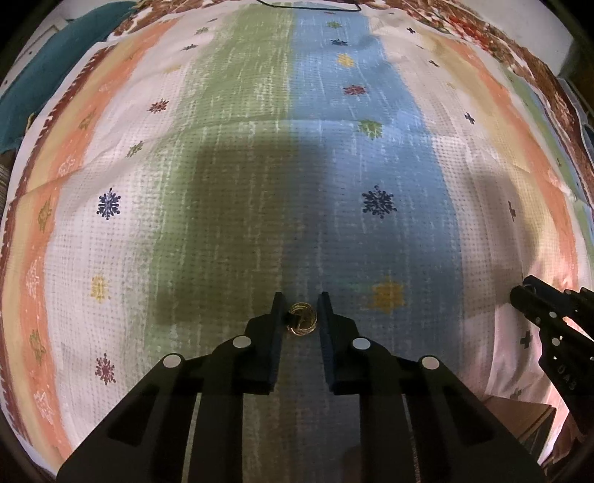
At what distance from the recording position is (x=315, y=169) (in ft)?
0.458

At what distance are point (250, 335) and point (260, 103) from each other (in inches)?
6.47

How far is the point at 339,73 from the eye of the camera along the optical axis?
171 millimetres

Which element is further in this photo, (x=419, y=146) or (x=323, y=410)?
(x=419, y=146)

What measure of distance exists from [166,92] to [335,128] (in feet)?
0.560

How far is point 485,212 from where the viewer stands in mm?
136

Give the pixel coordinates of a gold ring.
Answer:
(303, 320)

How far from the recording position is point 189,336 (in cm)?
10.7

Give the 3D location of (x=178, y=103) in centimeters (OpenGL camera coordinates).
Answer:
(-11.0, 12.8, -15.5)

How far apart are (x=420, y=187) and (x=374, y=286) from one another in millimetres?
77

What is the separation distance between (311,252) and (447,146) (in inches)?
5.83

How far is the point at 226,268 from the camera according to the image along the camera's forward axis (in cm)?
12.0

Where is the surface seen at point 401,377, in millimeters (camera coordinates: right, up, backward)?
(35, -46, -64)

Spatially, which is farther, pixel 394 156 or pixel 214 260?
pixel 394 156

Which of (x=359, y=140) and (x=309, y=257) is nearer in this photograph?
(x=309, y=257)

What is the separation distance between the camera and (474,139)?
0.516ft

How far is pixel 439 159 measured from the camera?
147 mm

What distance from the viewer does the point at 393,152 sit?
14.6cm
